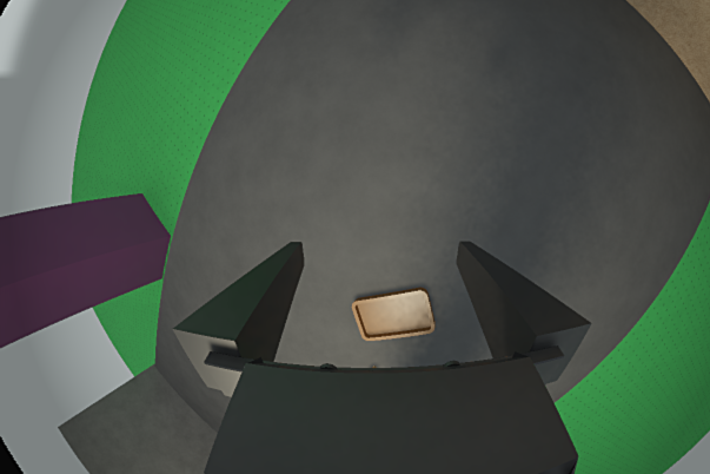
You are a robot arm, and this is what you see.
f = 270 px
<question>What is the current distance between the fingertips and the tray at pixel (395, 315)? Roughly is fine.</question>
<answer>30 centimeters</answer>
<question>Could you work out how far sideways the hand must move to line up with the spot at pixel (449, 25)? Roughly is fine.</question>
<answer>Right: 11 centimeters</answer>
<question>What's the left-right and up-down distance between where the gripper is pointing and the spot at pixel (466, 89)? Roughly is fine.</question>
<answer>Right: 13 centimeters, up: 13 centimeters</answer>
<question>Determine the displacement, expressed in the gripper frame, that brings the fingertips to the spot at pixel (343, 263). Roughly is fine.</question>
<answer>Left: 5 centimeters, down: 15 centimeters, forward: 24 centimeters</answer>
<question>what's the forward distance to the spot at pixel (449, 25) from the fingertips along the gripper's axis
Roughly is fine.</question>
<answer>28 centimeters</answer>
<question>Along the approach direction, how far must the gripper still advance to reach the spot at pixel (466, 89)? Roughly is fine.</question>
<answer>25 centimeters</answer>
